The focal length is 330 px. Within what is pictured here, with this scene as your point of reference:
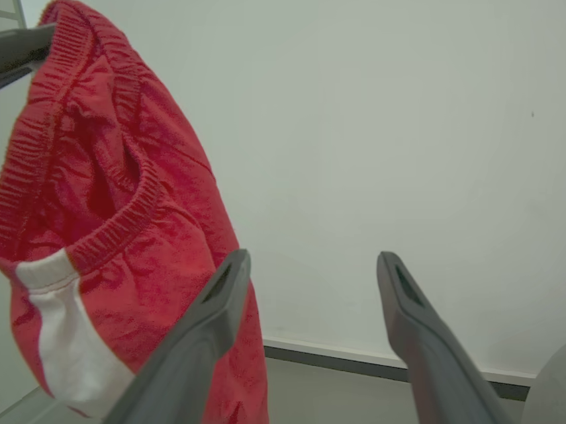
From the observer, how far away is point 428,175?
0.591 metres

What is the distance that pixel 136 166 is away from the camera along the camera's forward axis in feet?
0.570

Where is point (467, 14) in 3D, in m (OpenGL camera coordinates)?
(0.291, 0.314, -0.505)

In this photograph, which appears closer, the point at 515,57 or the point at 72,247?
the point at 72,247

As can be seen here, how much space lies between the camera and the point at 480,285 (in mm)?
596

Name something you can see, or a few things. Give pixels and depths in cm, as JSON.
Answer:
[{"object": "shorts", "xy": [106, 241], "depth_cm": 15.4}]

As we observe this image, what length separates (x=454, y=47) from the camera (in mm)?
525

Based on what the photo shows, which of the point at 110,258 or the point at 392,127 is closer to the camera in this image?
the point at 110,258

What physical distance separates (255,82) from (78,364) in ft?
2.112

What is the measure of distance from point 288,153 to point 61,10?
54.1cm

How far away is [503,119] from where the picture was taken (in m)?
0.515

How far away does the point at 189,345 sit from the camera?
0.242 ft

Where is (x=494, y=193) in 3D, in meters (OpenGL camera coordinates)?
(0.377, 0.035, -0.547)

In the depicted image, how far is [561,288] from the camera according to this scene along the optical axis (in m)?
0.533

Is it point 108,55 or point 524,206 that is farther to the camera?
point 524,206

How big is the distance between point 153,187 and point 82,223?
3.6cm

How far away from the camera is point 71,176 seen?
0.163 metres

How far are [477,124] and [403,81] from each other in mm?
149
